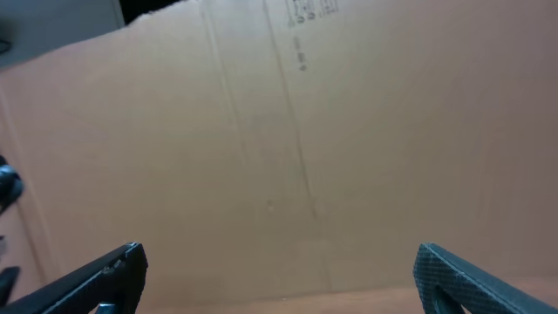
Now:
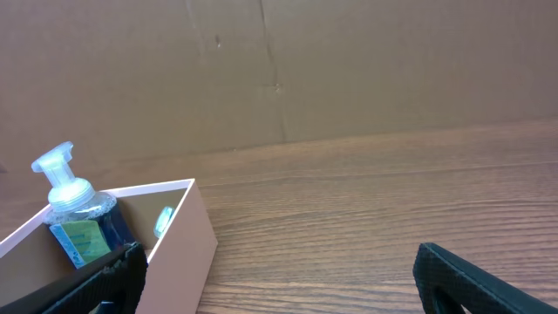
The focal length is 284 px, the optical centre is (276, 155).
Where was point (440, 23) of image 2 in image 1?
[461, 189]
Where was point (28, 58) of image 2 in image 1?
[120, 216]
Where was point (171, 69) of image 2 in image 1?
[231, 226]
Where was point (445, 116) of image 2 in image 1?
[488, 269]
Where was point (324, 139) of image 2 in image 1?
[370, 290]
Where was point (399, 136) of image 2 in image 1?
hidden
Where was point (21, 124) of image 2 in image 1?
hidden
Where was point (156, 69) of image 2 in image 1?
[219, 226]
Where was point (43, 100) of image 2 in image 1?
hidden
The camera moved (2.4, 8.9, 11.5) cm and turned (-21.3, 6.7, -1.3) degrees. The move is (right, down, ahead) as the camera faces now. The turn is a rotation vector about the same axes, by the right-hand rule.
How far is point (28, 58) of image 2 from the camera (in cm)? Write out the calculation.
Same point in image 1: (120, 216)
Lens distortion: small
With the camera's turn undone = (120, 216) rotated by (21.3, -6.7, 1.3) degrees = (75, 105)
Disparity in x = 75 - 28 = 47 px
Pixels from centre = 75 - 276 = -201 px
Depth = (focal length * move right - pixels from centre * move ahead) / disparity = (284 * 2.4 - (-201) * 11.5) / 47 = (681.6 - (-2311.5)) / 47 = 2993.1 / 47 = 63.7 cm
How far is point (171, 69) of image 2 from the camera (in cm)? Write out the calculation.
Same point in image 1: (231, 226)
Lens distortion: small
With the camera's turn undone = (231, 226) rotated by (21.3, -6.7, 1.3) degrees = (197, 118)
Disparity in y = 118 - 69 = 49 px
Pixels from centre = 118 - 155 = -37 px
Depth = (focal length * move down - pixels from centre * move ahead) / disparity = (284 * 8.9 - (-37) * 11.5) / 49 = (2527.6 - (-425.5)) / 49 = 2953.1 / 49 = 60.3 cm
